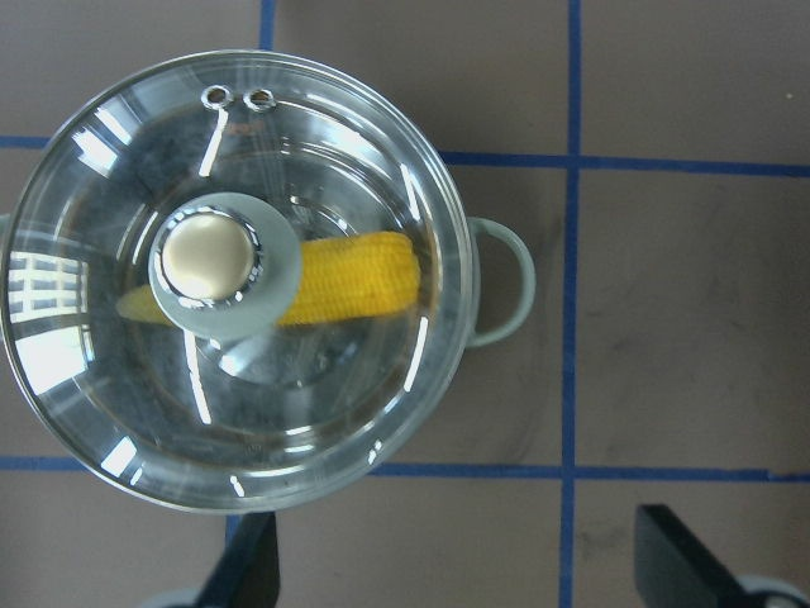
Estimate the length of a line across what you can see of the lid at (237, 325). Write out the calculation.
Real size ≈ 23.5 cm
Endpoints: (237, 52), (237, 511)
Size in the image = 511 - 52 = 459 px
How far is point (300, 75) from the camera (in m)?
0.31
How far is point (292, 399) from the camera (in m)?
0.37
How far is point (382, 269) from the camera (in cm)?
34.2
